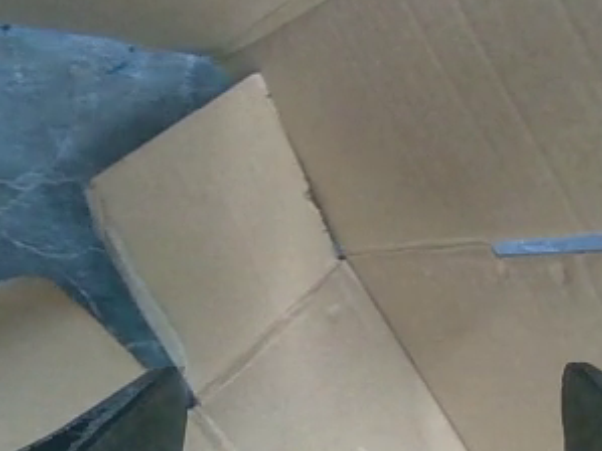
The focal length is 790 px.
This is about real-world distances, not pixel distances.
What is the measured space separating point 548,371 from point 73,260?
11.5cm

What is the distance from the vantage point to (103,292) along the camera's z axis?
0.613 ft

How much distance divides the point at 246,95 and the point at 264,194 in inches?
1.00

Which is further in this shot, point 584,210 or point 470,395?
point 470,395

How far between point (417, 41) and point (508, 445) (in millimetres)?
121

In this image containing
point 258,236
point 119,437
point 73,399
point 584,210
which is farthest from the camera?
point 258,236

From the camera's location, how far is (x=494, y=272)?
0.587ft

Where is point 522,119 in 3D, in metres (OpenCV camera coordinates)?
(0.042, -0.020, 0.148)

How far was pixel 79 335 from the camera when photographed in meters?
0.182

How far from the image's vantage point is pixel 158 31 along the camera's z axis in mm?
190

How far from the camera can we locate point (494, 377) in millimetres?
202

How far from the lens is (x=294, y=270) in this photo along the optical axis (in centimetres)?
21.1

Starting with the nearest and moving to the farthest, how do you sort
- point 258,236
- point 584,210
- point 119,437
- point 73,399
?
point 119,437
point 584,210
point 73,399
point 258,236

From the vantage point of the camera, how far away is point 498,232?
171mm

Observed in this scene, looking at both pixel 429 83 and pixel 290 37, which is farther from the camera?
pixel 290 37

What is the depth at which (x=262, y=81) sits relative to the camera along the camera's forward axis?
8.11 inches

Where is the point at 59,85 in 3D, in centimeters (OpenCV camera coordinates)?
(-5.4, -3.1, 18.7)

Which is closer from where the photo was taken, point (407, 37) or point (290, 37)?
point (407, 37)

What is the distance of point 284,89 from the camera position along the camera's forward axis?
200 millimetres

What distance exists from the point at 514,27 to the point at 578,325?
0.068 m

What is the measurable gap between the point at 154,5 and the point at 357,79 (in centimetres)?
4.7

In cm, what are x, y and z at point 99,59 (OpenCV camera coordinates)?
(-4.7, -3.8, 19.2)

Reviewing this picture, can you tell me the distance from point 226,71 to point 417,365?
98mm
